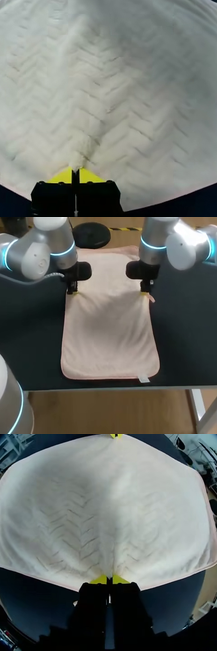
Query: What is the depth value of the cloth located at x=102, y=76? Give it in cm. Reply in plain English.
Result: Its depth is about 14.6cm.
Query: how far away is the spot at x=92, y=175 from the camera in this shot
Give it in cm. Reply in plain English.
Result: Roughly 9.7cm from the viewpoint.
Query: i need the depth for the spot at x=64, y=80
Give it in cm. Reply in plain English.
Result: 14.3cm from the camera.
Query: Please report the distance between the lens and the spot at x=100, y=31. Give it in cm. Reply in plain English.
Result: 15.4cm.
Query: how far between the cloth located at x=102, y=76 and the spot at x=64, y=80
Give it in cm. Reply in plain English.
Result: Estimated: 4.1cm.
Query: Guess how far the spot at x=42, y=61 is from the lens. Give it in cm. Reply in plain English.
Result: Somewhere near 14.6cm.
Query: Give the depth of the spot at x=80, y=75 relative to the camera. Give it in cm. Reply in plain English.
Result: The spot at x=80, y=75 sits about 14.5cm away.
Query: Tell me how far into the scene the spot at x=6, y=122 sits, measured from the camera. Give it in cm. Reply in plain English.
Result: Approximately 13.3cm.
